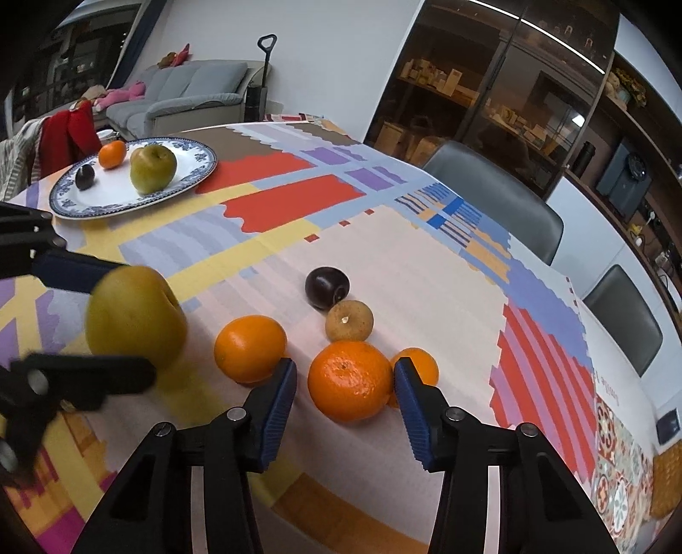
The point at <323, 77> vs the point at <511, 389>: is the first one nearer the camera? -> No
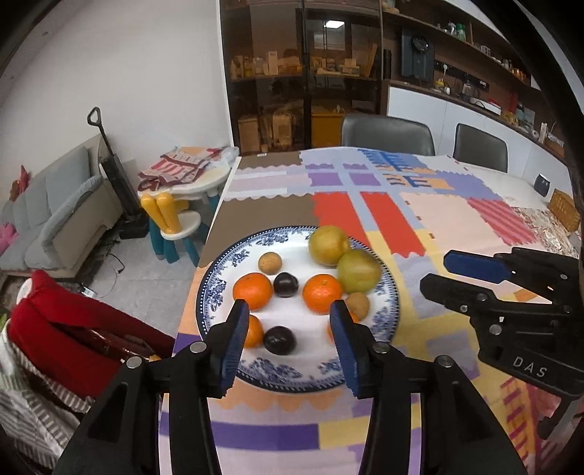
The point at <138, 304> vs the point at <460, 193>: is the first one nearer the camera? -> No
